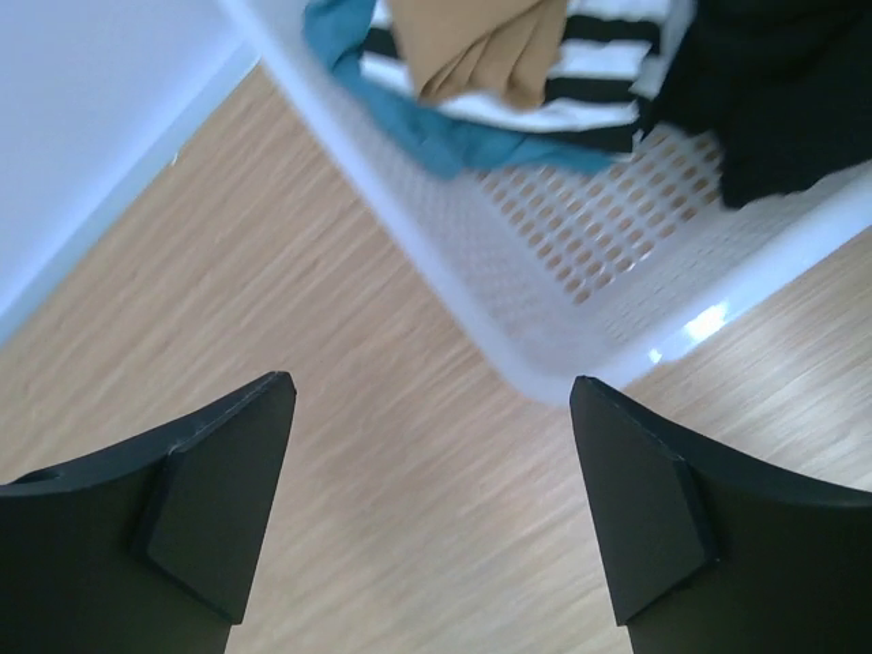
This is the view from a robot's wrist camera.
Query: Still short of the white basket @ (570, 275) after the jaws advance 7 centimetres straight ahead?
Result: yes
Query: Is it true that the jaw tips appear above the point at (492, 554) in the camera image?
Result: yes
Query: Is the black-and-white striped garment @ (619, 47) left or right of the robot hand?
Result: right
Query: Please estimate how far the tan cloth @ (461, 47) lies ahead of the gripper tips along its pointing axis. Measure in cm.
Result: 20.2 centimetres
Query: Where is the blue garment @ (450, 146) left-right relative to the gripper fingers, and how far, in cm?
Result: right by 0.9 centimetres
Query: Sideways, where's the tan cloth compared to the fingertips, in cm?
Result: right by 1.4 centimetres
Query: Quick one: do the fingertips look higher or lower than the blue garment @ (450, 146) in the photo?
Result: lower
